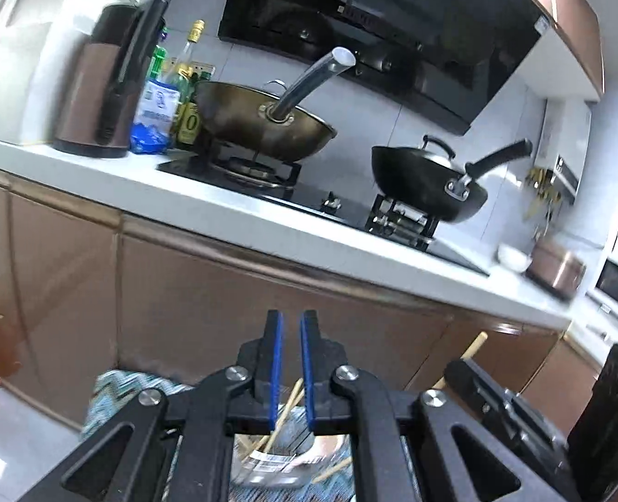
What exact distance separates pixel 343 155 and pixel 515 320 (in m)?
0.713

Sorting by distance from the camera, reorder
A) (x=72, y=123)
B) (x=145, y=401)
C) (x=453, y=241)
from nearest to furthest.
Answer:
(x=145, y=401) < (x=72, y=123) < (x=453, y=241)

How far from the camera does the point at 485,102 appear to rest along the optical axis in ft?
2.373

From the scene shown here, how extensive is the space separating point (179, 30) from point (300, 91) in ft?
2.349

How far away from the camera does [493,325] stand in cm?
50.1

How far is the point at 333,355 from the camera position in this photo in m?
0.095

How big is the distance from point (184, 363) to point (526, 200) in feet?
4.928

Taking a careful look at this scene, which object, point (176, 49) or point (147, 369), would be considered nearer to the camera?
point (147, 369)

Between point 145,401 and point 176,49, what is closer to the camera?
point 145,401

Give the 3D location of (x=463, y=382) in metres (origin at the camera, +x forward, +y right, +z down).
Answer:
(0.139, 0.094, 0.079)

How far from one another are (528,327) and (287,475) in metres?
0.649

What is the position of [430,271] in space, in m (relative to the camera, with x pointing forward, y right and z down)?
(0.405, 0.185, 0.032)

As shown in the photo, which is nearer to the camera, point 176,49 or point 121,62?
point 121,62

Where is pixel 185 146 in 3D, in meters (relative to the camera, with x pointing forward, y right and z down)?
(0.716, -0.351, -0.299)

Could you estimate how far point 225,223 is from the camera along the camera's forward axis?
0.336 metres

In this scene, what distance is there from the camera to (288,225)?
35.1 centimetres

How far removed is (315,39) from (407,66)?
0.949ft

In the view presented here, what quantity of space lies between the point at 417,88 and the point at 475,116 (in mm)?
241

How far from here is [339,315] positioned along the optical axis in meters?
0.419

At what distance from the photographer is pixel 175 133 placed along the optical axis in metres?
0.675

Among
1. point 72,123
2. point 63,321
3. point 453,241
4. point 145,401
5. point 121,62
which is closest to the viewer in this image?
point 145,401

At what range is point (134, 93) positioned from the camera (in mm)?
339

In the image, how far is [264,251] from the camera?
358 millimetres
